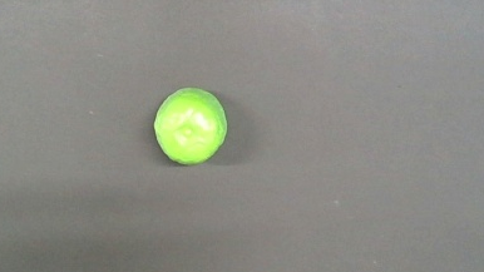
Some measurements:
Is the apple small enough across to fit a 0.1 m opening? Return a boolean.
true
